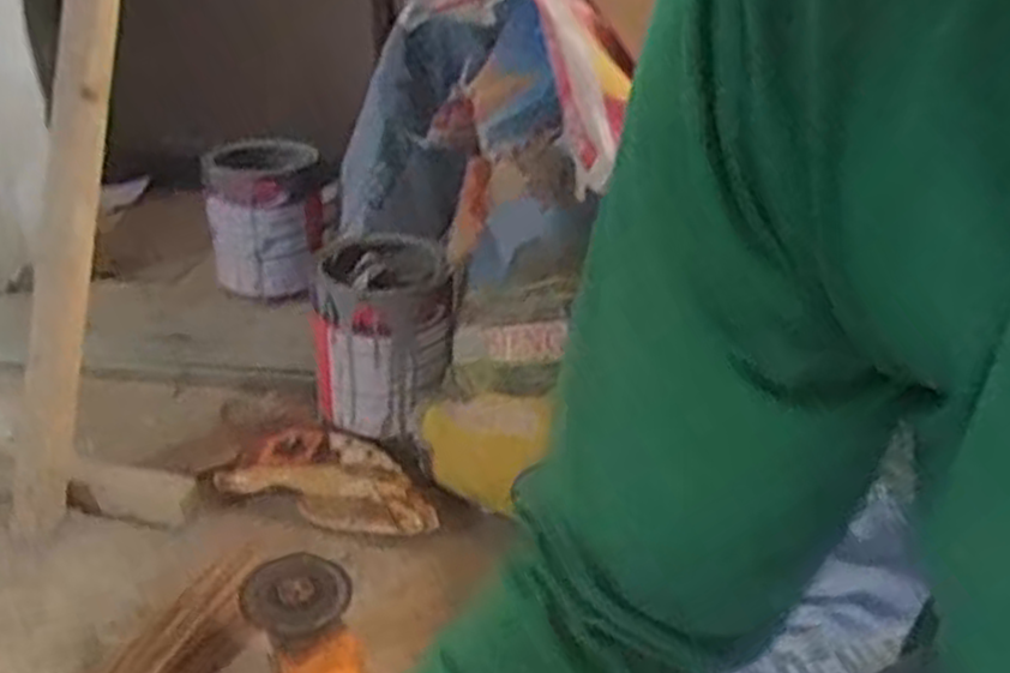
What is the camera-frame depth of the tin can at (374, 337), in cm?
111.7
